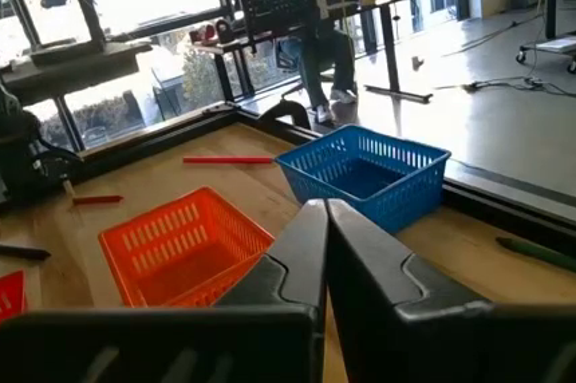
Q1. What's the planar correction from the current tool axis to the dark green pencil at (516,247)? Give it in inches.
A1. The in-plane displacement from the gripper axis to the dark green pencil at (516,247) amounts to 6.7 in right and 5.7 in down.

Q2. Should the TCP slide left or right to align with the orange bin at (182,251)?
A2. The orange bin at (182,251)? left.

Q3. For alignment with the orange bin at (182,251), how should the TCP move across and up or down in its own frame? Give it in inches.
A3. To line the gripper up with the orange bin at (182,251) in its own frame, it should move 4.7 in left and 7.8 in down.

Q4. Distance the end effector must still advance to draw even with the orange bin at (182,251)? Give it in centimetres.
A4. Around 27.2 cm to go.

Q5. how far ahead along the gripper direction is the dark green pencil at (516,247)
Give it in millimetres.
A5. About 200 mm.

